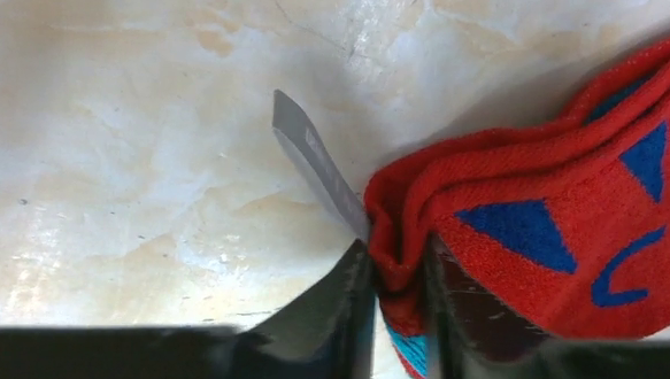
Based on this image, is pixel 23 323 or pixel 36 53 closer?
pixel 36 53

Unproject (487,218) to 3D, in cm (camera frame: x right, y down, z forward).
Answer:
(4.7, 0.9, 14.7)

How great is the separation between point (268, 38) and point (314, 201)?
1.87 inches

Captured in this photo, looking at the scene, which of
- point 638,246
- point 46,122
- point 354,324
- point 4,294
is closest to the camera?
point 354,324

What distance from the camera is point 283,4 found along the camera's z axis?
0.106m

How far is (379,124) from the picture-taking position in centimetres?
12.9

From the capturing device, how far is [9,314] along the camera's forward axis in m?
0.137

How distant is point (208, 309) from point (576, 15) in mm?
133

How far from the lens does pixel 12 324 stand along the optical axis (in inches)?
5.50

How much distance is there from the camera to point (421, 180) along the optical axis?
136mm

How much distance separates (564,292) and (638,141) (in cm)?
5.9

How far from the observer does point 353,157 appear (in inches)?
5.25

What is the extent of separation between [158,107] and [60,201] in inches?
1.29

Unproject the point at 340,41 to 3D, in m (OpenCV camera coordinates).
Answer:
(0.002, -0.034, 0.113)

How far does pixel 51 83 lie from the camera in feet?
0.347

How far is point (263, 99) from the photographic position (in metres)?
0.118

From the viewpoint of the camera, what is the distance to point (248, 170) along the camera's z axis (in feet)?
0.421

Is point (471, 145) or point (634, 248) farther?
point (634, 248)

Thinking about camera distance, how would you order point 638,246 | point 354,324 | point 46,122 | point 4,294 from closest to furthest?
point 354,324, point 46,122, point 4,294, point 638,246

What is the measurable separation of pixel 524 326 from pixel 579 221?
0.093 m

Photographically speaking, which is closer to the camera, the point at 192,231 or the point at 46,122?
the point at 46,122

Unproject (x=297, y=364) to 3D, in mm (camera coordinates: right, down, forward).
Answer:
(-3, 15, 42)

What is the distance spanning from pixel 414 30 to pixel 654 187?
106mm
